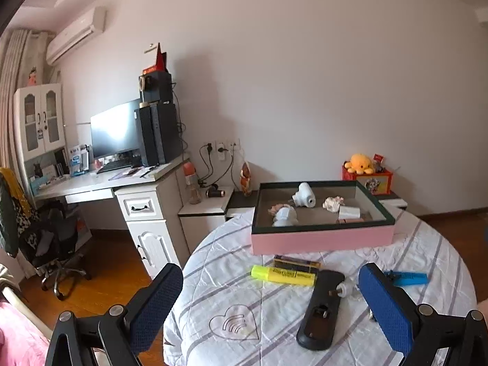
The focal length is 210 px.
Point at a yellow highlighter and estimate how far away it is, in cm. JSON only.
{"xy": [263, 273], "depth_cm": 32.4}
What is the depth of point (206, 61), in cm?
116.3
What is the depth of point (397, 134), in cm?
135.5
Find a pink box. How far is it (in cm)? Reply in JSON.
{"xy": [319, 231], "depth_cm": 36.5}
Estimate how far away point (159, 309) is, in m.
0.08
